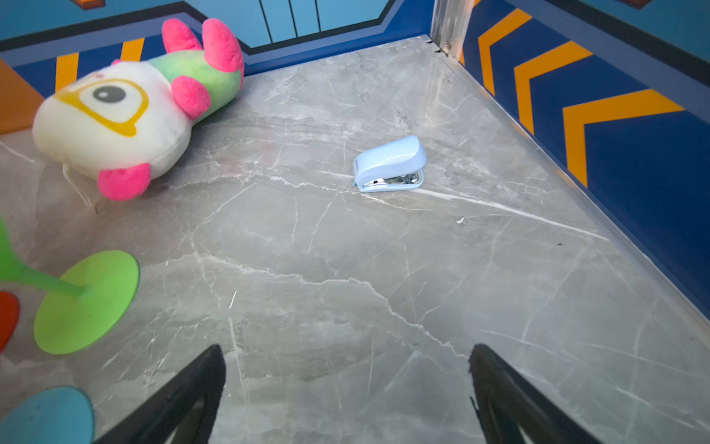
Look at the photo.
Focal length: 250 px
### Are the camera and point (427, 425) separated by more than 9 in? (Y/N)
N

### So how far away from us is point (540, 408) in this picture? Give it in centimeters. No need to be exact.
Roughly 6 cm

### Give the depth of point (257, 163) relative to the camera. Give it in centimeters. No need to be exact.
Roughly 26 cm

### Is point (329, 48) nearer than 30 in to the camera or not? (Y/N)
Y

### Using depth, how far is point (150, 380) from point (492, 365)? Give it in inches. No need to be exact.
Roughly 8 in

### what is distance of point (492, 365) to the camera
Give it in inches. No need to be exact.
Roughly 3 in

